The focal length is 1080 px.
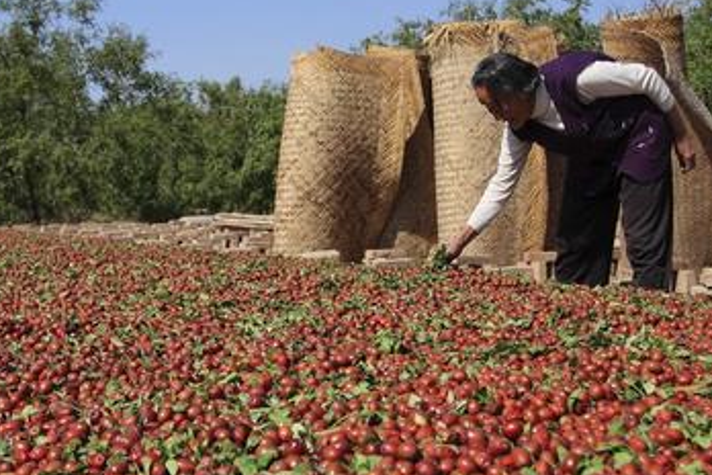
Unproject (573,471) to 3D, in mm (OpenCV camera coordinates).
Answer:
(581, 624, 2936)

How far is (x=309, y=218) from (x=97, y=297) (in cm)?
341

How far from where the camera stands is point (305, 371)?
4256mm

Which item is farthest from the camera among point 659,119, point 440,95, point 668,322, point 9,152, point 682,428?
point 9,152

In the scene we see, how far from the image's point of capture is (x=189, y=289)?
702cm

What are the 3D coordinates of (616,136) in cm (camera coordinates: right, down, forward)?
(144, -56, 598)

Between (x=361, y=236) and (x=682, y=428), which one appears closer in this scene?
(x=682, y=428)

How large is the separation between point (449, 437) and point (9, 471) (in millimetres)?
1441

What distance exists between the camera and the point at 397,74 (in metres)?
10.4

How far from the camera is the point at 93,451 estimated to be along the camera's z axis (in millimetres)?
3483

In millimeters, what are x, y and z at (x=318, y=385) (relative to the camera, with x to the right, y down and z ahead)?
(-142, 553, 4071)

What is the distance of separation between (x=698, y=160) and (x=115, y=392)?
19.9 feet

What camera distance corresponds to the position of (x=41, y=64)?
27.2 m

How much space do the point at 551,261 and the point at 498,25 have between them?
222 cm

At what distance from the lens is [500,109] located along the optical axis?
5.79 m

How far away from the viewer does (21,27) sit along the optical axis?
2730 cm

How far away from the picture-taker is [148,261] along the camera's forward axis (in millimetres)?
9472

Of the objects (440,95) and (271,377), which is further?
(440,95)

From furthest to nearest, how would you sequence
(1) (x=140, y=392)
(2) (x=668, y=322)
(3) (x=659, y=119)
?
(3) (x=659, y=119) → (2) (x=668, y=322) → (1) (x=140, y=392)

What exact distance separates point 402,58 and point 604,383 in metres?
7.05

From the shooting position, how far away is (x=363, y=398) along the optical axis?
3791mm

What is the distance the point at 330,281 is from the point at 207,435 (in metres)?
3.54

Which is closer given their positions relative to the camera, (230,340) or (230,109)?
(230,340)
